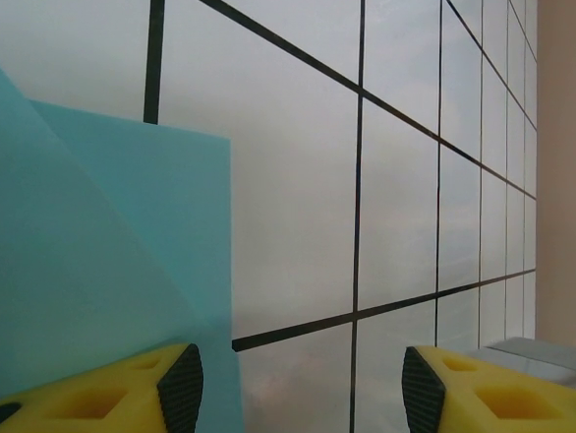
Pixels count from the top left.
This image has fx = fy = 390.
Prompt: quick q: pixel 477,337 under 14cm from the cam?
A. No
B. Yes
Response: A.

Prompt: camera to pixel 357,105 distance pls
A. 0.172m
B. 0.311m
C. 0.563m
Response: A.

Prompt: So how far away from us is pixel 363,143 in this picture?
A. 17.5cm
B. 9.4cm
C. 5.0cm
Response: A.

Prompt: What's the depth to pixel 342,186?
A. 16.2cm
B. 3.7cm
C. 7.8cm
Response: A.

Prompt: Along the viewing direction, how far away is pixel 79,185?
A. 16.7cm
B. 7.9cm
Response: B.

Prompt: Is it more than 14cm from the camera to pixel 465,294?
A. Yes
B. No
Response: A.

